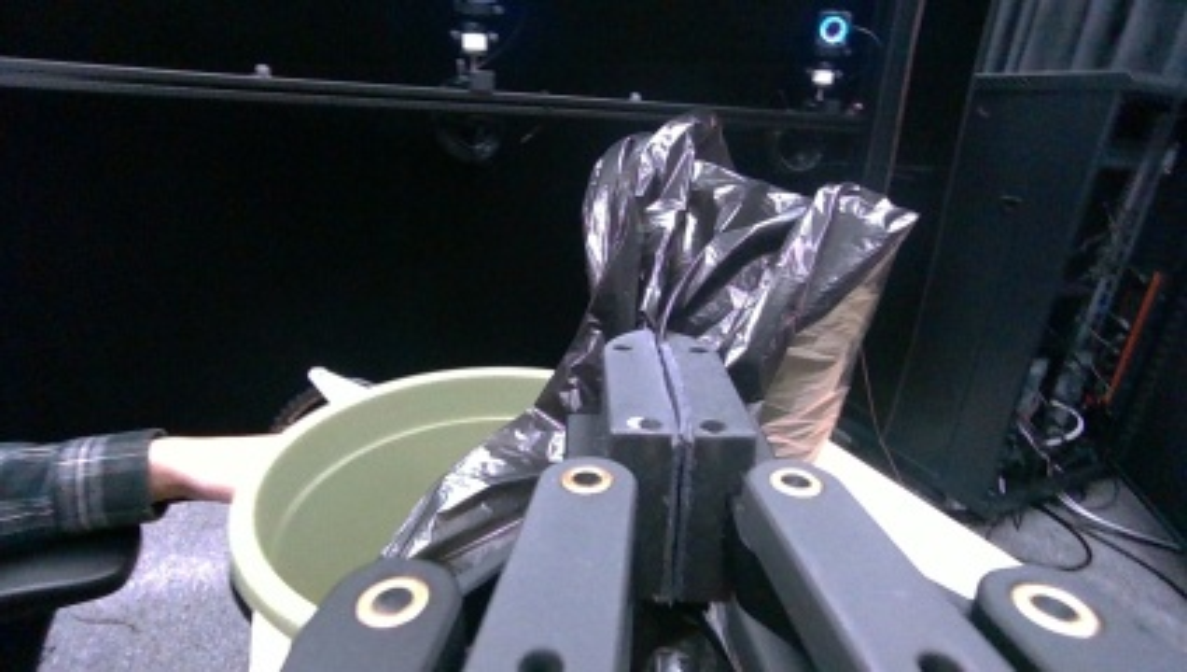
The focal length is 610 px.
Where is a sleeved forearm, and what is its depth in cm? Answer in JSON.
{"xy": [71, 483], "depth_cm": 44.2}
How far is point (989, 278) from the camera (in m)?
1.438
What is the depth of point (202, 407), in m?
1.194
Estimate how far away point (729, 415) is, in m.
0.082
